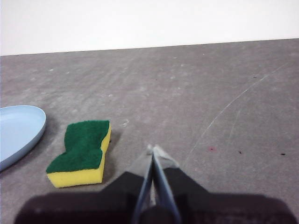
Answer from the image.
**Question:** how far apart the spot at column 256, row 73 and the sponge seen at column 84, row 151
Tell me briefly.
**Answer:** Around 42.5 centimetres, point to point.

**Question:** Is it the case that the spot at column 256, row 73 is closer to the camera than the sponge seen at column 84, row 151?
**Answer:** No

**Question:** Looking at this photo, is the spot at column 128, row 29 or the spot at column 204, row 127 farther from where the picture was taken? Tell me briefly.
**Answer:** That would be the spot at column 128, row 29.

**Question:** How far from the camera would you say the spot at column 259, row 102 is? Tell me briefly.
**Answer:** 39.1 centimetres from the camera.

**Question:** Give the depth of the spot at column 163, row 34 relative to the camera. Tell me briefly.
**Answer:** The camera is 76.2 centimetres from the spot at column 163, row 34.

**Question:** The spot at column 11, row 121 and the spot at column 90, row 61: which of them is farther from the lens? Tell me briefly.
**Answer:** The spot at column 90, row 61 is farther.

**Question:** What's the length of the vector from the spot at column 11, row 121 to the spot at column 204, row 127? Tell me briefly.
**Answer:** Somewhere around 37.2 centimetres.

